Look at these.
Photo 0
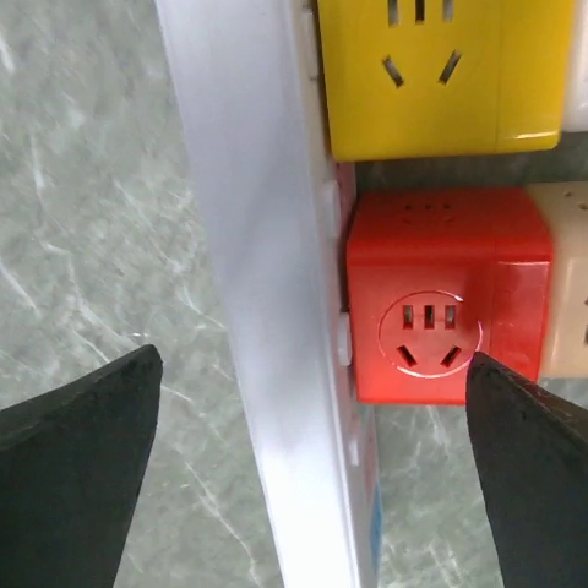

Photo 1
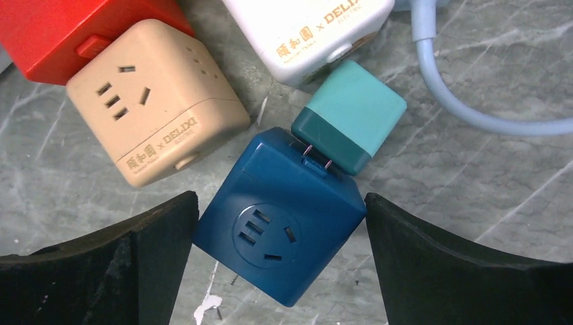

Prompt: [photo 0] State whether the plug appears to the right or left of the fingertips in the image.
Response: Right

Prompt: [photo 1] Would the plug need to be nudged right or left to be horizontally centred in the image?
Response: Right

